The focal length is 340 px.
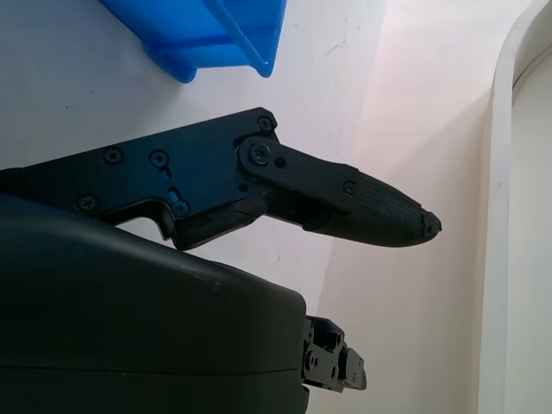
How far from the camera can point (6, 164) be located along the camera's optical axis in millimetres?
164

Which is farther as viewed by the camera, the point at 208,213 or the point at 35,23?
the point at 35,23

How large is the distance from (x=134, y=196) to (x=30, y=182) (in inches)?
0.80

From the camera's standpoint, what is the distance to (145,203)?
0.076 metres

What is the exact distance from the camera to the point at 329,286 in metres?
0.534

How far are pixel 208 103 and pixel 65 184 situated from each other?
22.1 cm

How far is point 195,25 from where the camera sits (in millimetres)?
188

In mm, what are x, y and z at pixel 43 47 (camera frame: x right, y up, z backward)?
(-123, 83, -172)

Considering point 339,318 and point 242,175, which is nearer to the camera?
point 242,175

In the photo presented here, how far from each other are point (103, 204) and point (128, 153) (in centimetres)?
1.3

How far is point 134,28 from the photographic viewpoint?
208 mm

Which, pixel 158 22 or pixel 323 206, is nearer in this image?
pixel 323 206

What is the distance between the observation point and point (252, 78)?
1.058 ft

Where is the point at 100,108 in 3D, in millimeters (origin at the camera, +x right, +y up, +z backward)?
(-109, 59, -200)

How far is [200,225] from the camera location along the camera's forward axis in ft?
0.265

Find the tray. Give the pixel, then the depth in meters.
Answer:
(224, 34), 0.189 meters

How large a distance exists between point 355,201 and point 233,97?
242 mm

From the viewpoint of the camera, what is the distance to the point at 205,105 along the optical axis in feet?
0.898
